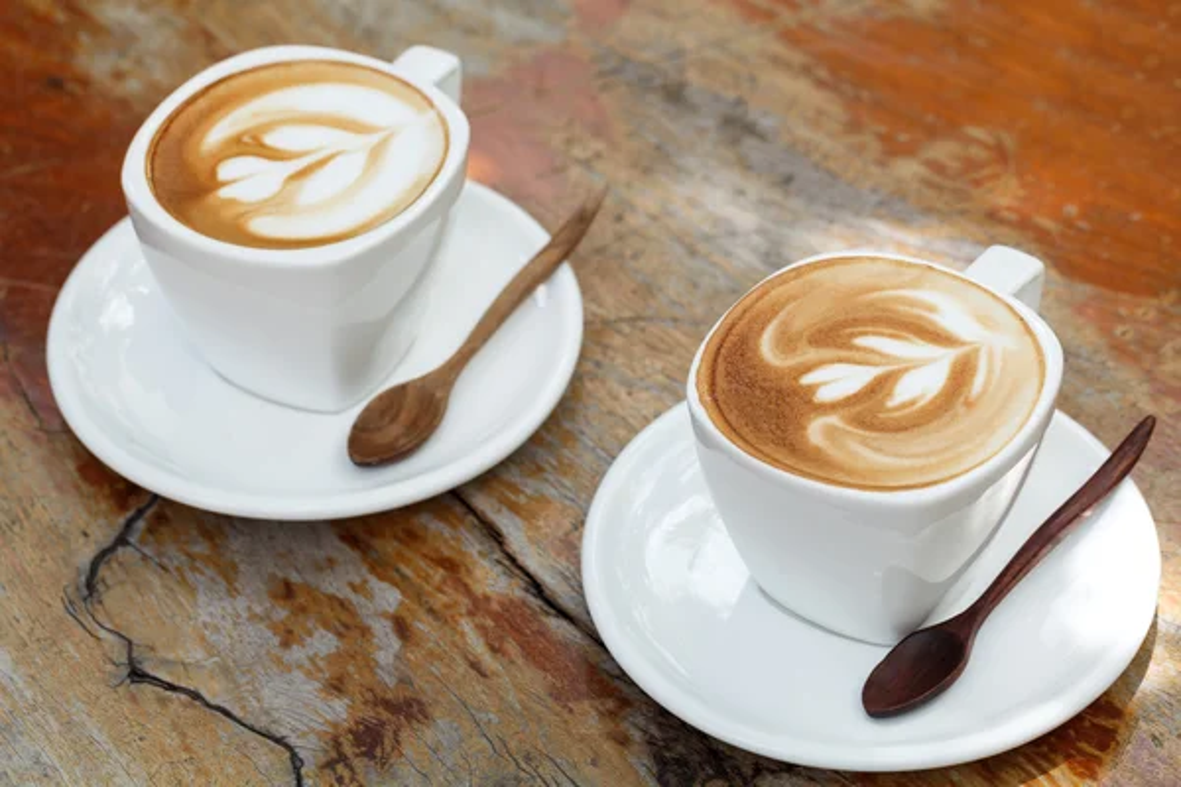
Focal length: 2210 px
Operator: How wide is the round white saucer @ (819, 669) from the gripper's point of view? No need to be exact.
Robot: 144 millimetres or so.
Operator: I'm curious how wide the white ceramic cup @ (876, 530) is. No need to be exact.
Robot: Roughly 95 millimetres.
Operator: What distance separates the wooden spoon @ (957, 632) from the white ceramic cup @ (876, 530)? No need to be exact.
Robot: Close to 50 millimetres.
